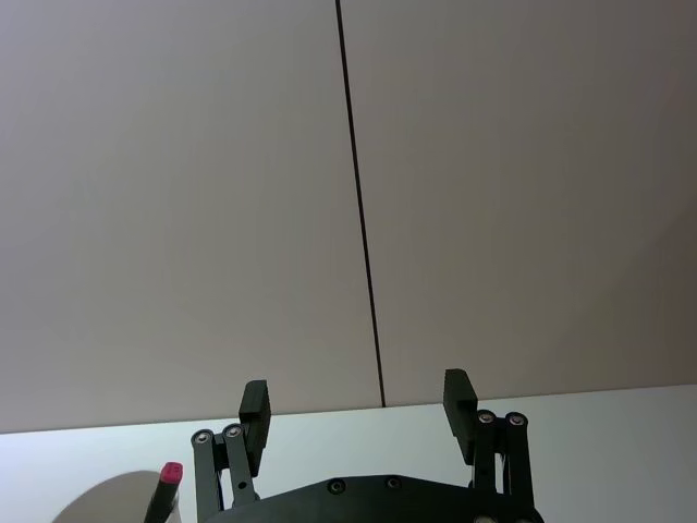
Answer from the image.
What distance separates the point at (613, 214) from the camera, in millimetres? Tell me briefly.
The point at (613, 214) has a depth from the camera of 447 millimetres.
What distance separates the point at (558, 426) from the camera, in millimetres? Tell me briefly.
The point at (558, 426) has a depth from the camera of 461 millimetres.
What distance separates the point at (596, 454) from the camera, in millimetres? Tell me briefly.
The point at (596, 454) has a depth from the camera of 425 millimetres.
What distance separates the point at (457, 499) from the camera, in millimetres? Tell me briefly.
The point at (457, 499) has a depth from the camera of 105 millimetres.
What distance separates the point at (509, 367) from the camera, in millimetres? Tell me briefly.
The point at (509, 367) has a depth from the camera of 521 millimetres.
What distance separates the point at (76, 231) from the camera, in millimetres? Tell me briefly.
The point at (76, 231) has a depth from the camera of 474 millimetres.
